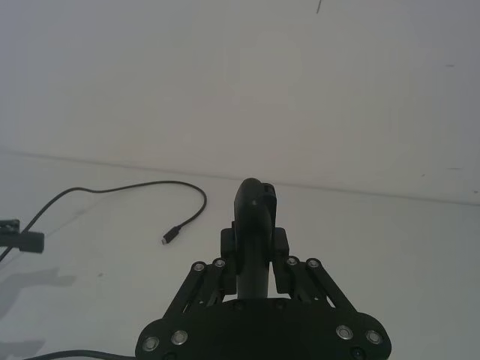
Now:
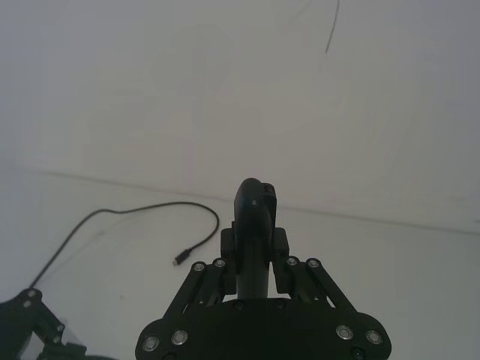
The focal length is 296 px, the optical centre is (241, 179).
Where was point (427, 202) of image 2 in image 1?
[422, 171]
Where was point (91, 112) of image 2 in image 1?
[64, 86]
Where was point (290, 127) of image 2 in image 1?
[279, 96]
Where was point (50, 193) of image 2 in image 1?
[24, 175]
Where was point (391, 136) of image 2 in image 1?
[385, 102]
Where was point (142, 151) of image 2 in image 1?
[122, 128]
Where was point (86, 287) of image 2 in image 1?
[63, 270]
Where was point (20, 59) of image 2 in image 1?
out of view
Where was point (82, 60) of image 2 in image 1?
[51, 27]
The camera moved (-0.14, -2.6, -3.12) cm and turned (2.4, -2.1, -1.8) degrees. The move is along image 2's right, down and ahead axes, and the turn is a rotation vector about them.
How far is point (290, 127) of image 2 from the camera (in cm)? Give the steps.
In image 1: (279, 96)
Lens distortion: small
Corrected for the turn = (279, 96) rotated by (-2.4, 2.1, 1.8) degrees = (292, 110)
Shift in y = 110 - 127 = -17 px
Pixels from centre = 110 - 179 = -69 px
Depth = (focal length * move down - pixels from centre * move ahead) / shift = (296 * (-2.6) - (-69) * (-3.12)) / (-17) = (-769.6 - 215.28) / (-17) = -984.88 / (-17) = 57.9 cm
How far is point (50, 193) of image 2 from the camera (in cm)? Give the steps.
In image 1: (24, 175)
Lens distortion: small
Corrected for the turn = (24, 175) rotated by (-2.4, 2.1, 1.8) degrees = (40, 181)
Shift in y = 181 - 193 = -12 px
Pixels from centre = 181 - 179 = 2 px
Depth = (focal length * move down - pixels from centre * move ahead) / shift = (296 * (-2.6) - 2 * (-3.12)) / (-12) = (-769.6 - (-6.24)) / (-12) = -763.36 / (-12) = 63.6 cm
